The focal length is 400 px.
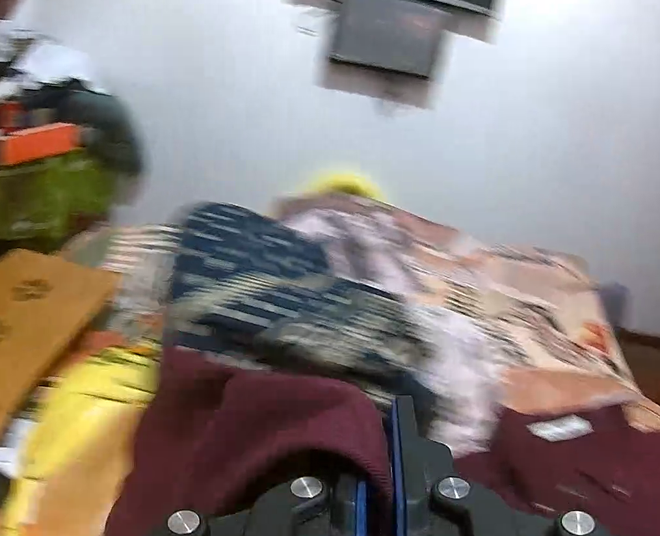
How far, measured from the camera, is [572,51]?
1187mm

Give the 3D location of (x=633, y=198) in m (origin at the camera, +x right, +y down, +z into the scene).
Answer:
(1.338, -0.361, 1.403)

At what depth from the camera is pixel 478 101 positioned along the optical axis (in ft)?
4.352

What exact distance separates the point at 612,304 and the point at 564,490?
1394mm

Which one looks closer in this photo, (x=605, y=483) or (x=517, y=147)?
(x=605, y=483)

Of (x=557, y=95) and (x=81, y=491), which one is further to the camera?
(x=557, y=95)

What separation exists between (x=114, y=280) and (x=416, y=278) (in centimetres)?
55.4

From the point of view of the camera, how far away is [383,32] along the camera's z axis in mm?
1186

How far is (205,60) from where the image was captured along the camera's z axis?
1.315 meters

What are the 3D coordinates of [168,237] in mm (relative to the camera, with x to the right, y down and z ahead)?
(-411, -85, 959)

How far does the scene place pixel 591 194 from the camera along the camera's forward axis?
142.5cm

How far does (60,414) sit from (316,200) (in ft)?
1.911

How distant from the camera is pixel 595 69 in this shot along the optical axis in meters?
1.199

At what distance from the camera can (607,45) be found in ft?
3.758

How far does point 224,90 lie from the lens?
1366mm

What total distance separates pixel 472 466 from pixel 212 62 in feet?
4.943
